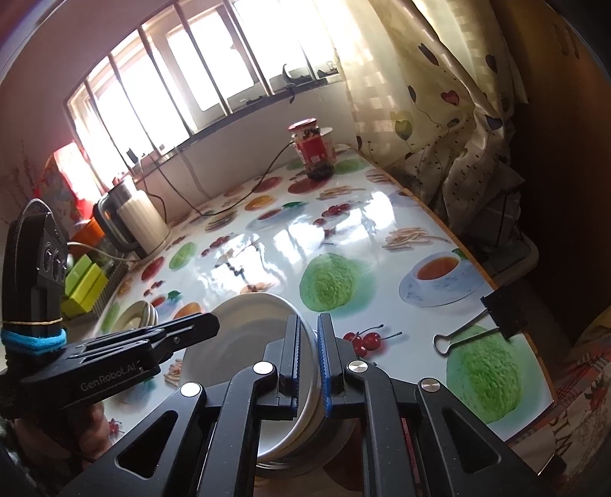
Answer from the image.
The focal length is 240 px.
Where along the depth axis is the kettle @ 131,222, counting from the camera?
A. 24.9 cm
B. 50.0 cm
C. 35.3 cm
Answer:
B.
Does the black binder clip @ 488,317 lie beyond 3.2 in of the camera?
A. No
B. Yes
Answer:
B.
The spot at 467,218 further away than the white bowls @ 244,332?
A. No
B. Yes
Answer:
B.
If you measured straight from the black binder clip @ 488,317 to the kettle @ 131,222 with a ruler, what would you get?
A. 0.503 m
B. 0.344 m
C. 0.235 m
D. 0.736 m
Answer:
D.
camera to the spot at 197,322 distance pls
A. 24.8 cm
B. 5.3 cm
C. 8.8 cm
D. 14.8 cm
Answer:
D.
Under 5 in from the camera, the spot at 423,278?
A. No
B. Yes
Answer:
A.
